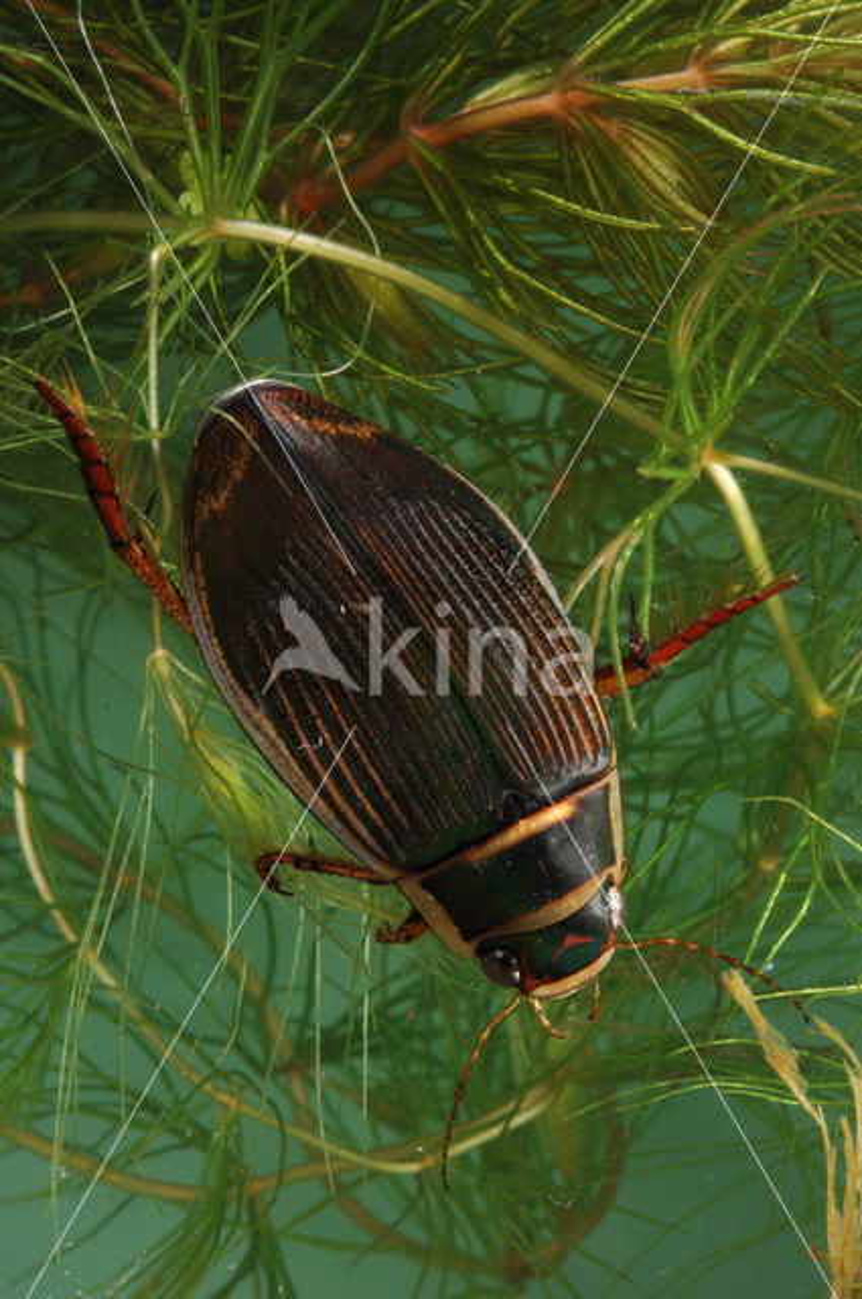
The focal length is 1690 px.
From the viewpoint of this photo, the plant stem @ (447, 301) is 79 millimeters away.
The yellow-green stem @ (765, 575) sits 81 millimeters from the camera.
